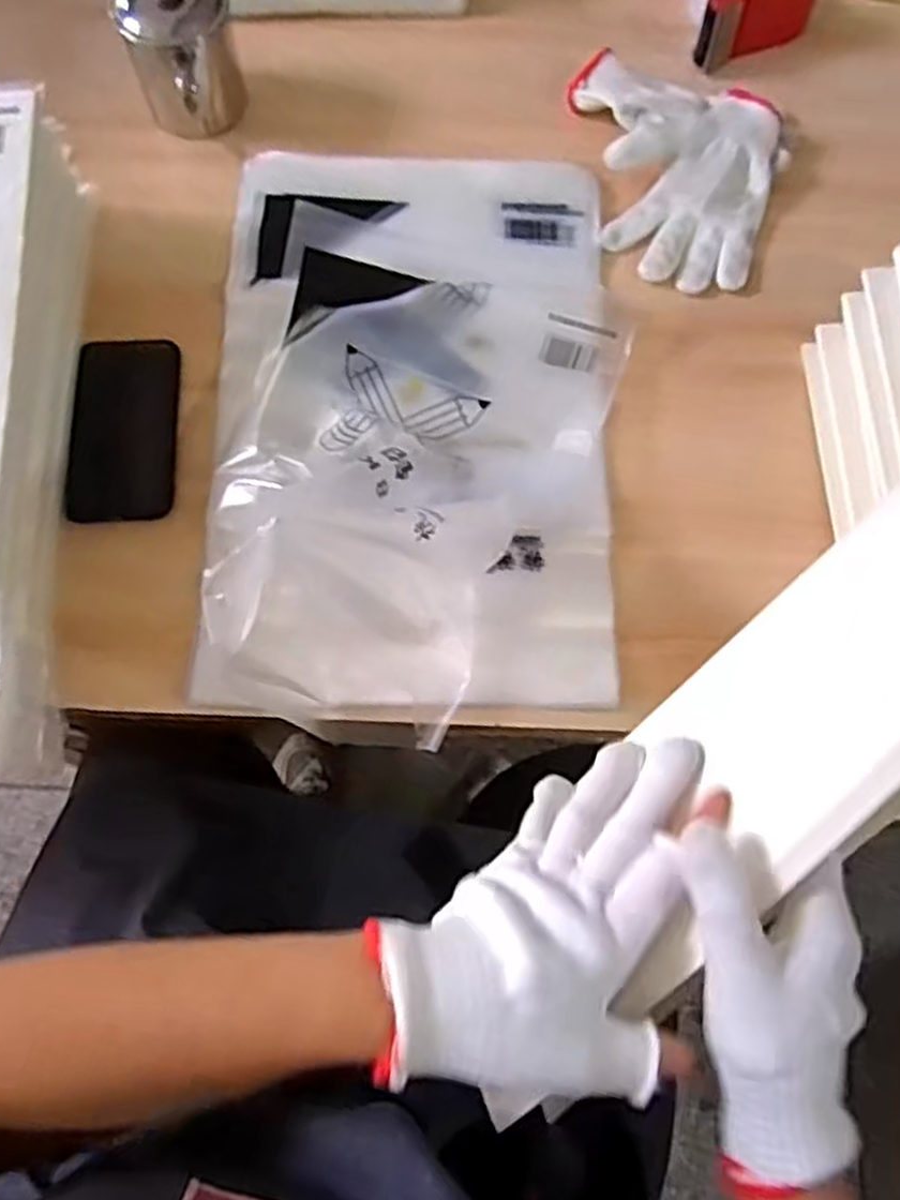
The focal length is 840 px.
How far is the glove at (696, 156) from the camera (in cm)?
72.8
